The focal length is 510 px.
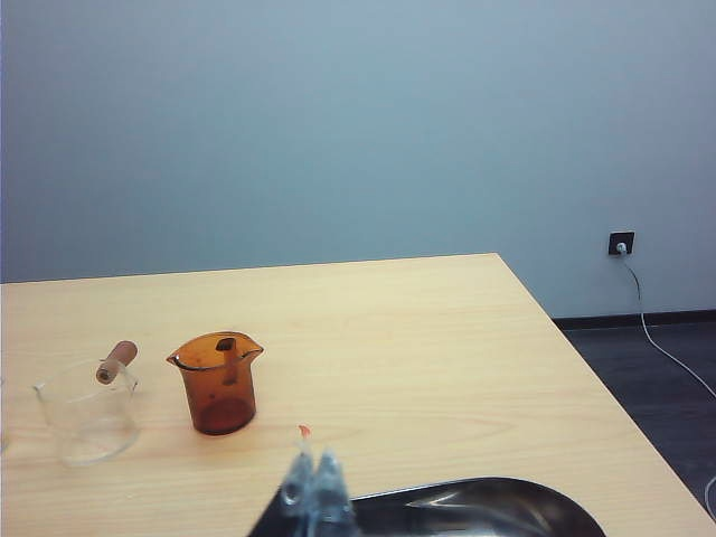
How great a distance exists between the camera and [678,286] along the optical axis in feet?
6.75

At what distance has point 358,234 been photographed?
71.91 inches

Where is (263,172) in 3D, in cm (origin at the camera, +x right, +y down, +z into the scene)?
(-33.8, -31.5, 170.5)

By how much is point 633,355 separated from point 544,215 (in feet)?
2.07

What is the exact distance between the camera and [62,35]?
4.911 ft

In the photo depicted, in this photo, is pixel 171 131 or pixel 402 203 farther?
pixel 402 203

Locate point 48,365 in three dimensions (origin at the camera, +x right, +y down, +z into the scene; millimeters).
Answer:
(-317, 99, 514)

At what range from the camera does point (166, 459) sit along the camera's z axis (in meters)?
0.38

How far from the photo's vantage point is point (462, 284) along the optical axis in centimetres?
65.2

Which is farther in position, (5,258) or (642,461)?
(5,258)

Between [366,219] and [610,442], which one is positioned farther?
[366,219]

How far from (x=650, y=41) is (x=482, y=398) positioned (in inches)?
68.62

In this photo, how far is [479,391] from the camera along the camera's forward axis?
0.43 metres

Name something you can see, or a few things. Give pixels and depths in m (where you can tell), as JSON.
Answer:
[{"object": "shiny metal bowl", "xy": [481, 509], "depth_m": 0.276}, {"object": "brown beaker", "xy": [219, 382]}]

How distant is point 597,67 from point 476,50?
0.43 metres

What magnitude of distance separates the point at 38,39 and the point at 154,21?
346mm

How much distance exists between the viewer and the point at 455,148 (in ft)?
5.77

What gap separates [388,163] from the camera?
5.727 feet
